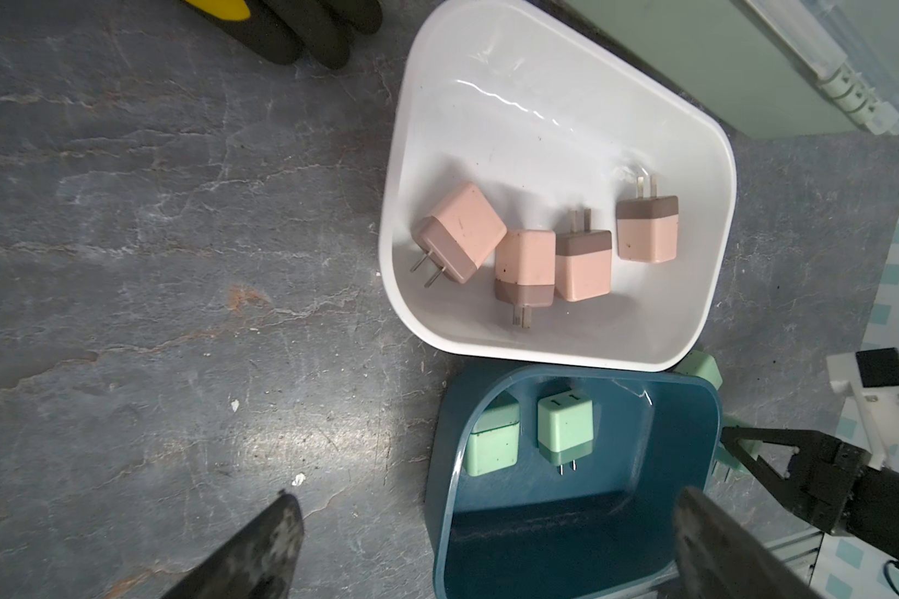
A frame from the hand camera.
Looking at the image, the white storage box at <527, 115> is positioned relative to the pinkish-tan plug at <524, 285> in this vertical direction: up.
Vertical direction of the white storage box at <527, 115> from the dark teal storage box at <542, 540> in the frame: up
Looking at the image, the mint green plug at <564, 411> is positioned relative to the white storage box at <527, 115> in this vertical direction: down.
